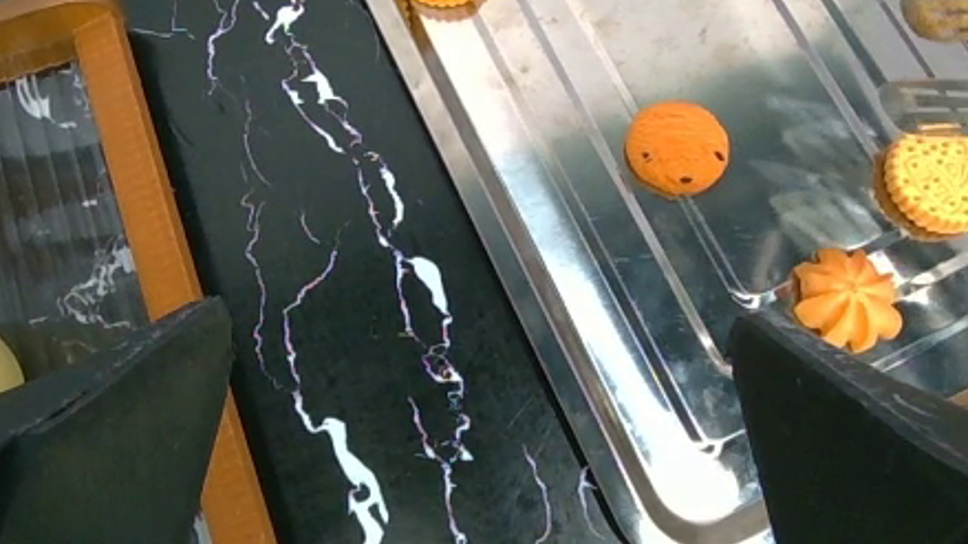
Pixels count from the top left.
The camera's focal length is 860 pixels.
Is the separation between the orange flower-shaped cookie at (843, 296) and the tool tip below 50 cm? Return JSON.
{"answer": true}
